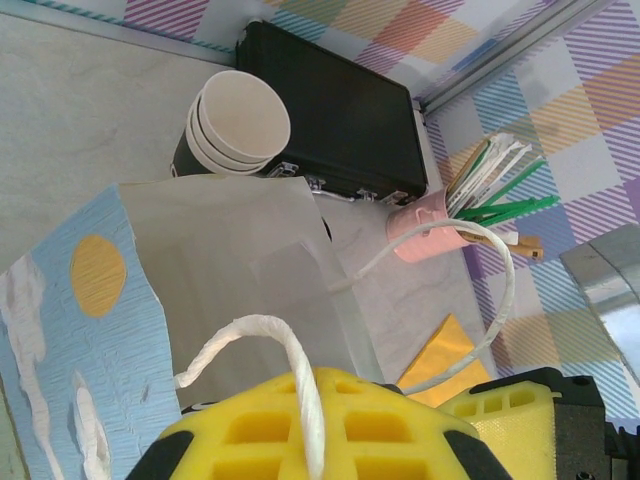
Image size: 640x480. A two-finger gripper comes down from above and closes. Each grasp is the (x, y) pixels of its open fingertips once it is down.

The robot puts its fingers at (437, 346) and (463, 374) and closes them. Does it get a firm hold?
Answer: Yes

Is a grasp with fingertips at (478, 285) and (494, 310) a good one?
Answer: No

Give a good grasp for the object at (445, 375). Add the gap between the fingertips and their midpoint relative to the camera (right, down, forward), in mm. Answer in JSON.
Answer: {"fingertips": [[449, 324], [478, 374]], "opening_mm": 53, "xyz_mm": [133, 96, 347]}

